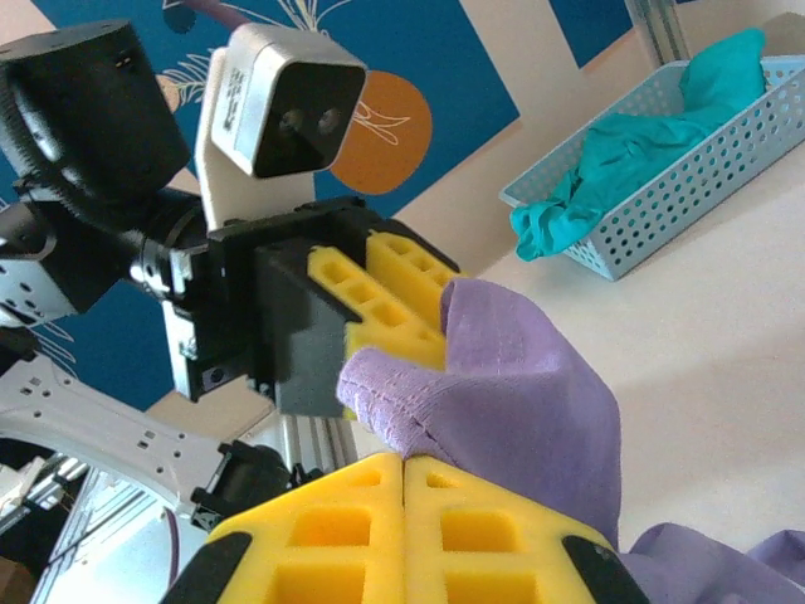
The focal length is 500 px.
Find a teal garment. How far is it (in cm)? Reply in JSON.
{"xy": [627, 150], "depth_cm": 61.1}
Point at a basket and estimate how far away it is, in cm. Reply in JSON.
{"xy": [770, 128], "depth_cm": 50.8}
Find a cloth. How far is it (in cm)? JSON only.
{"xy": [518, 412], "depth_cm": 10.9}
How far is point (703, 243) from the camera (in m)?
0.51
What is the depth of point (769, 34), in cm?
59.2
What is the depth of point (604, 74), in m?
0.73
